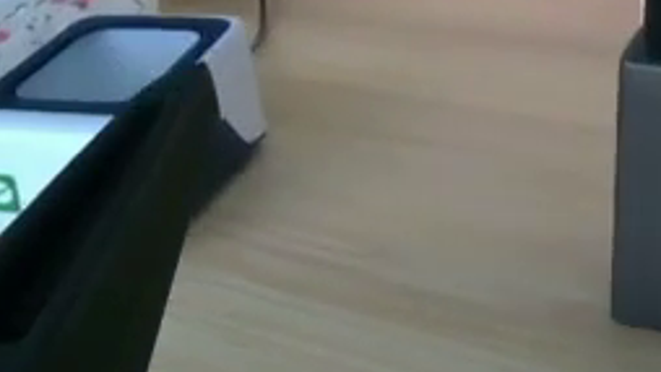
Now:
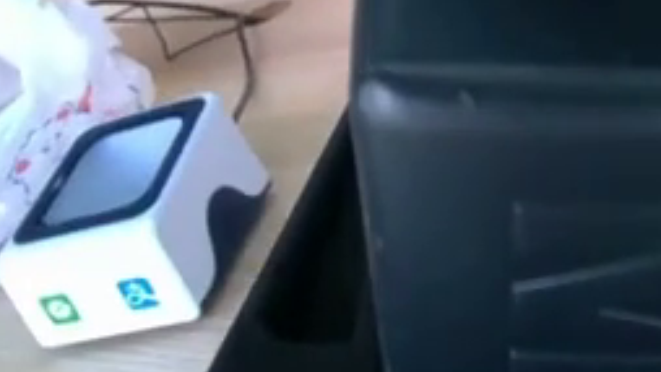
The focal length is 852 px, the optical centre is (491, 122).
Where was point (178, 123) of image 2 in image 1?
[193, 37]
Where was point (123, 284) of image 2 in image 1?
hidden
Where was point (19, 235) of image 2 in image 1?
out of view
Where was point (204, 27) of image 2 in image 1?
out of view
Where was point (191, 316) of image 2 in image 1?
hidden
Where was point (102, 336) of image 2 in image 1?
hidden
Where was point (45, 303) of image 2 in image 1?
out of view
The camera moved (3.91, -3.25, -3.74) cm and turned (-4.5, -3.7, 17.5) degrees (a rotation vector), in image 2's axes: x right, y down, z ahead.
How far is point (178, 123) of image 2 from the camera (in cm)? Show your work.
Match in image 1: (193, 37)
Lens distortion: small
Corrected for the turn = (193, 37) rotated by (4.5, 3.7, -17.5) degrees = (229, 57)
Disparity in y = 57 - 123 = -66 px
Pixels from centre = 57 - 122 = -65 px
Depth = (focal length * move down - pixels from centre * move ahead) / disparity = (852 * (-3.25) - (-65) * (-3.74)) / (-66) = (-2769 - 243.1) / (-66) = -3012.1 / (-66) = 45.6 cm
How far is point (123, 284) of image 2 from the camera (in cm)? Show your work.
Match in image 1: hidden, so can't triangulate
Estimated depth: about 40.0 cm
